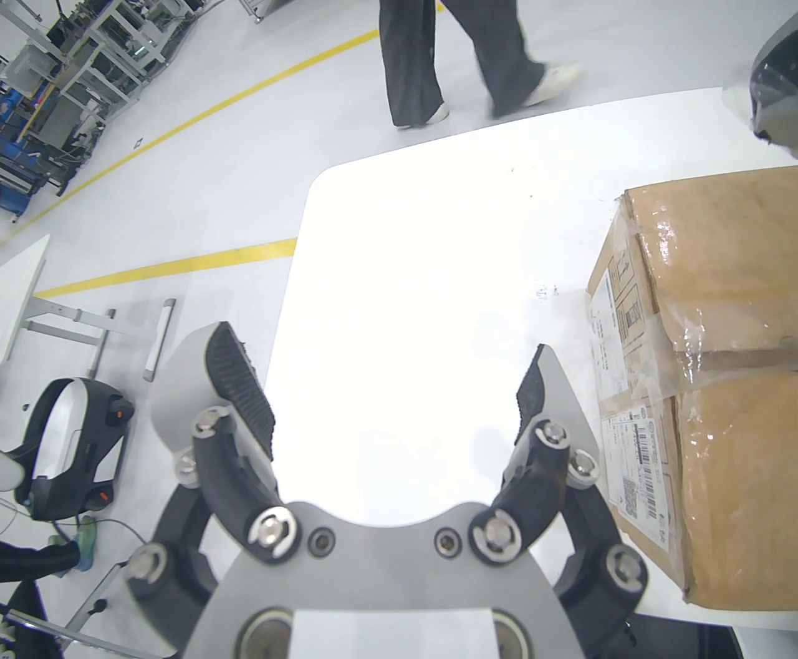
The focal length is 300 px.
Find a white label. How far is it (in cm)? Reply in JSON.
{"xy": [636, 481], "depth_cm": 19.7}
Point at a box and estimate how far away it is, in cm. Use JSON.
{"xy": [694, 284], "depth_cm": 15.9}
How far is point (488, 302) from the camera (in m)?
0.377
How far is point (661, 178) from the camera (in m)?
0.330
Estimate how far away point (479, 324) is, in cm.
37.4
